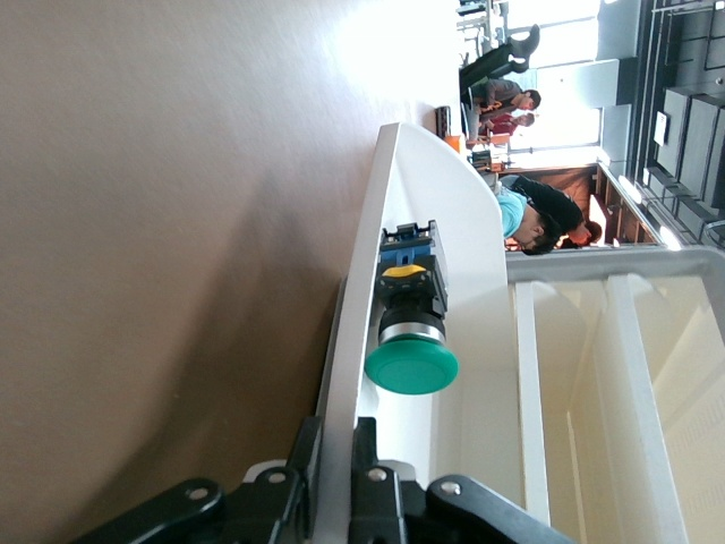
range delta the spot at <284, 417> minus the thin white wall near <374, 251>: 9.6cm.
camera-nearest of the spot at <144, 370> and the button near <409, 364>: The spot at <144, 370>.
the spot at <138, 447> camera range: 16.9cm.
distance from camera to the spot at <374, 341>: 22.9cm.
the spot at <233, 217> distance from viewpoint: 23.3cm.
greater camera distance (the spot at <20, 243>, the spot at <394, 43>): The spot at <394, 43>.
